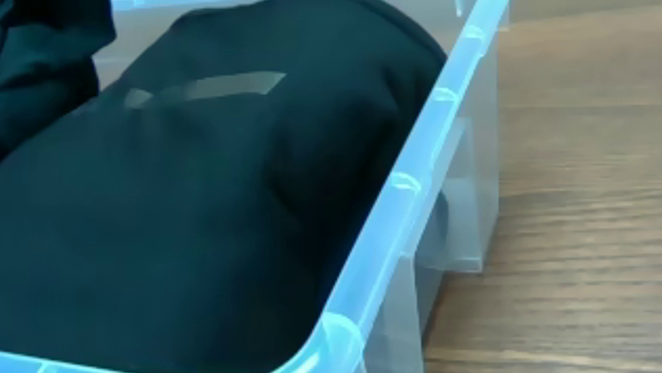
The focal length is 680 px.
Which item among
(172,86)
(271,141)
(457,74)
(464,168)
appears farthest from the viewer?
(464,168)

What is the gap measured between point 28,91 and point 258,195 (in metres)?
0.169

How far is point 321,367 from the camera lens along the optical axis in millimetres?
153

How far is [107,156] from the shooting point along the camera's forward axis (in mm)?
247

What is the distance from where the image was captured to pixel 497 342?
31.4 centimetres

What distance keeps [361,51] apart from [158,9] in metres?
0.213

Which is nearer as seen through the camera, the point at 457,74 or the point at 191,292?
the point at 191,292

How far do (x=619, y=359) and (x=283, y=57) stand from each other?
19.2 cm

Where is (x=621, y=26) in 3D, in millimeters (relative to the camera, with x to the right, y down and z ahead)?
(236, -130, 542)

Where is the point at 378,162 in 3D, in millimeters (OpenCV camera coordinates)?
(17, -9, 241)

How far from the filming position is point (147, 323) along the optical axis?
0.193 meters

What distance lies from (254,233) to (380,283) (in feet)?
0.172

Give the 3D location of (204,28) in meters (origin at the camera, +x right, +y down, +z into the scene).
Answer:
(-0.058, -0.073, 0.316)

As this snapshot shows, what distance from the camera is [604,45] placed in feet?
1.716

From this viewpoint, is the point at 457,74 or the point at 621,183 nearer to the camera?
the point at 457,74

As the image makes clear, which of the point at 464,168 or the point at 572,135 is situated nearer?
the point at 464,168

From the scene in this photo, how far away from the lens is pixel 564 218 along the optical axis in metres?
0.372

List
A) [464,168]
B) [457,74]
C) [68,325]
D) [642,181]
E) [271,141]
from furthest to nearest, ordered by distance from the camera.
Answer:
[642,181] → [464,168] → [457,74] → [271,141] → [68,325]

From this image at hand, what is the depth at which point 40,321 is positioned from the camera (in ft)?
0.660

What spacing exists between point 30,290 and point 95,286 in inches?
0.87

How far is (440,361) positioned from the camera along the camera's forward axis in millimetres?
313

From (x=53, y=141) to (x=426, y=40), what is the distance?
0.519ft

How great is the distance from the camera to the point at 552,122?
1.484 ft
